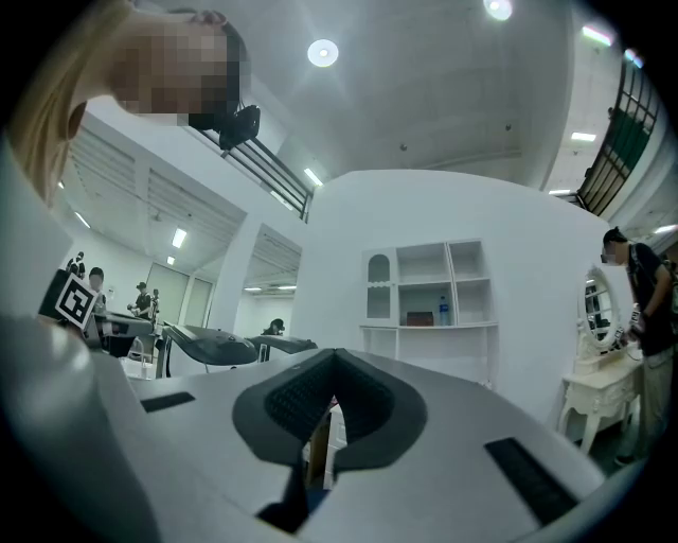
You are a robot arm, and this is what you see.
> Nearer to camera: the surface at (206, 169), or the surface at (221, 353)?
surface at (221, 353)
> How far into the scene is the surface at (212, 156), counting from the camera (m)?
1.34
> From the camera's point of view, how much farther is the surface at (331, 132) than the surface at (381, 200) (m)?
1.74
